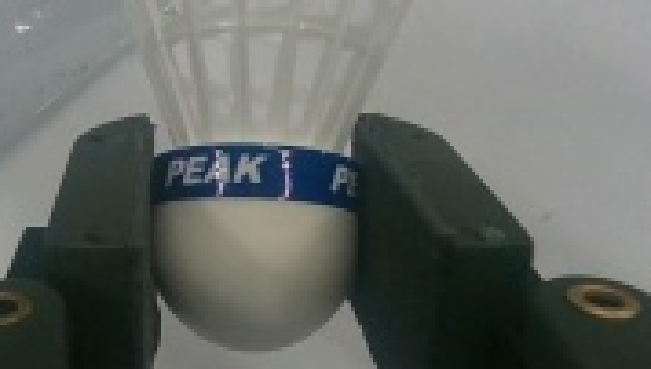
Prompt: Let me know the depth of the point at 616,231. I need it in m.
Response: 0.181

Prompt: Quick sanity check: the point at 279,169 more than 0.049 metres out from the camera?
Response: yep

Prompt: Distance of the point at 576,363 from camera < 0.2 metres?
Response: yep

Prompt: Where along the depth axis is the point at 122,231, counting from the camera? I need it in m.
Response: 0.076

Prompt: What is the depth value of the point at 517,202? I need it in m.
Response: 0.182

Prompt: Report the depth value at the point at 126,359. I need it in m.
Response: 0.075

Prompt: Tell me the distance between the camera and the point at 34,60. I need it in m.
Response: 0.189

